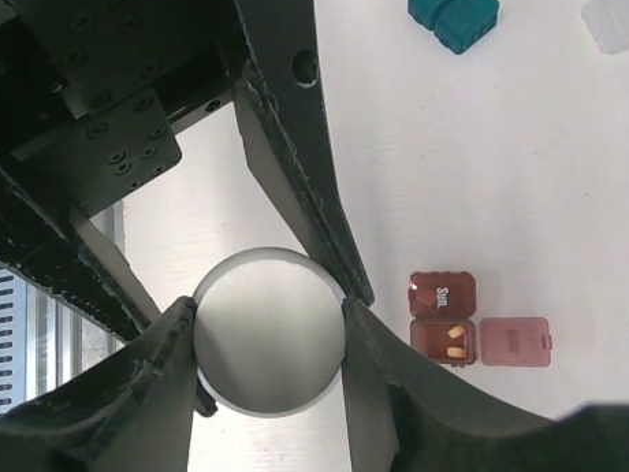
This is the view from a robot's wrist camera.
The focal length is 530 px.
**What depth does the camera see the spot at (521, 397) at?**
333 millimeters

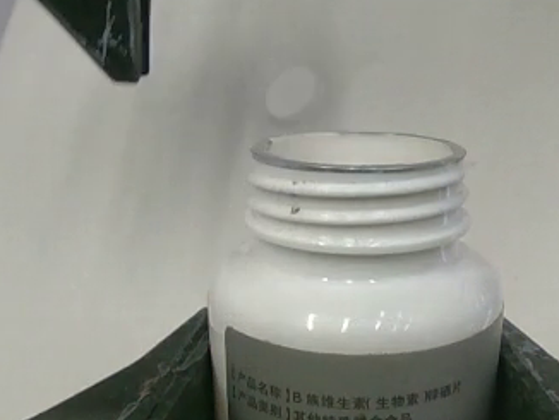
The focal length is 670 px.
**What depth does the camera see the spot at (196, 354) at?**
114 millimeters

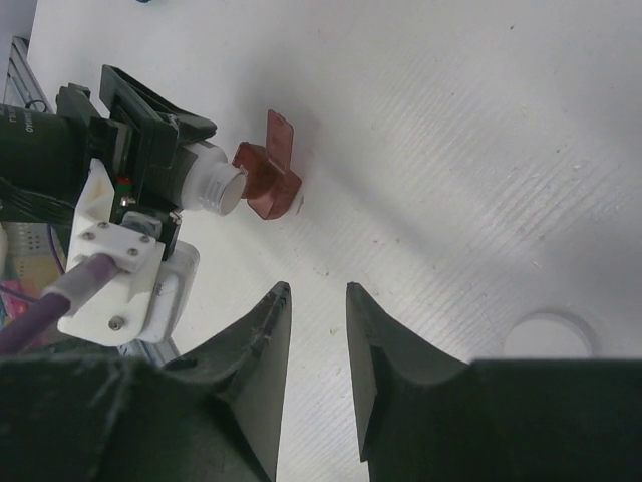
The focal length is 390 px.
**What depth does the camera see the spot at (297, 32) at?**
292 millimeters

